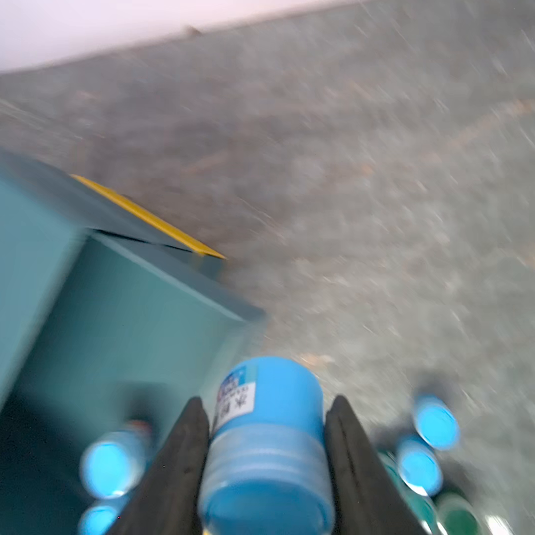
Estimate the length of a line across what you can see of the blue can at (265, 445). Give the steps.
Real span: about 2.6 cm
Opposite edges: (209, 445), (324, 445)
Span in the image = 324 - 209 = 115 px
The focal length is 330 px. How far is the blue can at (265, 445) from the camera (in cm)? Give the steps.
Distance from the camera = focal length * real span / span in the image = 330 * 2.6 / 115 = 7.5 cm
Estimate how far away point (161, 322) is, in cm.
25.4
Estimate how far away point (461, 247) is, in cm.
34.3
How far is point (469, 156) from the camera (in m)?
0.355
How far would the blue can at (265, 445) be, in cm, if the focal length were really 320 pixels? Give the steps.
Distance from the camera = focal length * real span / span in the image = 320 * 2.6 / 115 = 7.2 cm
